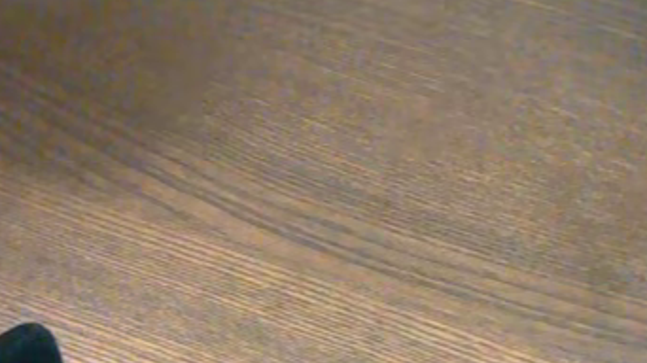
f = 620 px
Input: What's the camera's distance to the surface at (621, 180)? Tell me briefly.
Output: Depth: 287 mm.
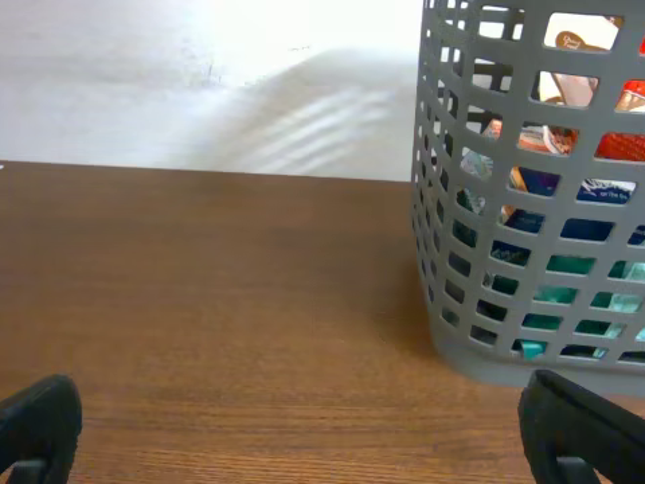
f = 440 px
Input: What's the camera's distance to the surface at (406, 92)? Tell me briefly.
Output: Depth: 564 mm.
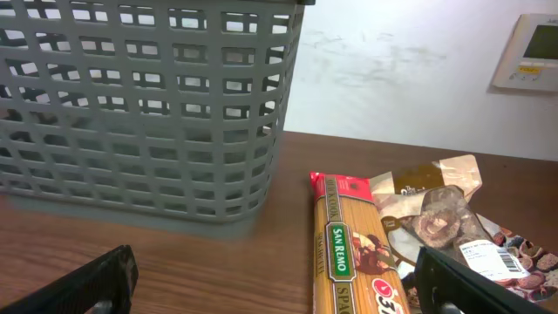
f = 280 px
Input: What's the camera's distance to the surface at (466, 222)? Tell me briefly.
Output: Depth: 326 mm.
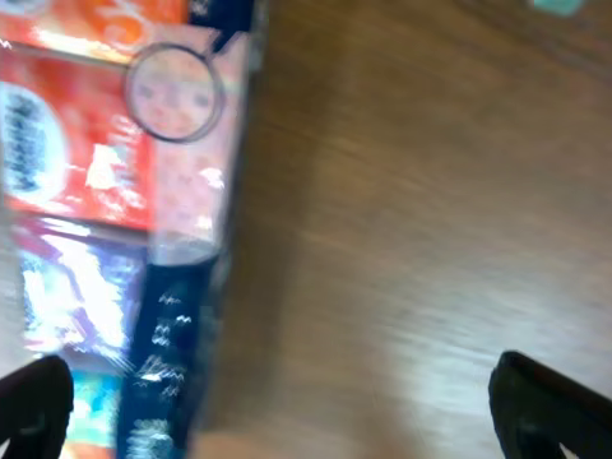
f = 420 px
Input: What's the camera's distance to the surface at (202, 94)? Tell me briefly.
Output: Depth: 117 mm.
